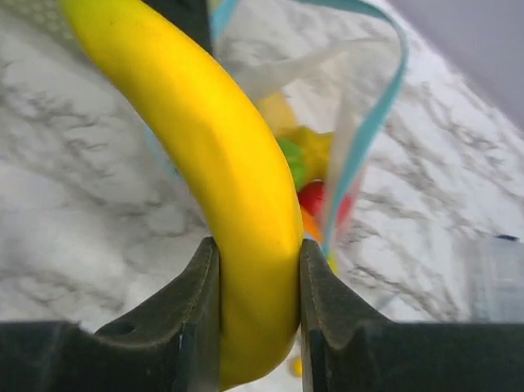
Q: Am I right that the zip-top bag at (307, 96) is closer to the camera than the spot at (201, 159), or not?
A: no
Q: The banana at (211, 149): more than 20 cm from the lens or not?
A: no
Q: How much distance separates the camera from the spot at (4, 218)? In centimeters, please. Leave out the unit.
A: 35.9
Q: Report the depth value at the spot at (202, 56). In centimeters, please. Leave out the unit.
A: 13.5
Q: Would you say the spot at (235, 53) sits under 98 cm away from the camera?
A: yes
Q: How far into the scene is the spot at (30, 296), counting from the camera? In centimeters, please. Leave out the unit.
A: 34.5
